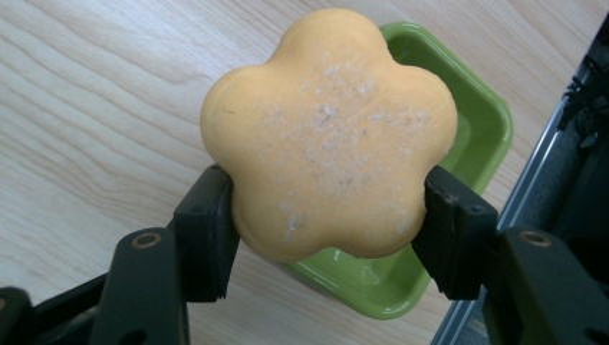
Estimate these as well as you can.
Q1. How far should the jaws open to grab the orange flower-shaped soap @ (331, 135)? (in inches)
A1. 2.3 inches.

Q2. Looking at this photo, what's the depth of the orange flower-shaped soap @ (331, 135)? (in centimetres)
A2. 7.0 centimetres.

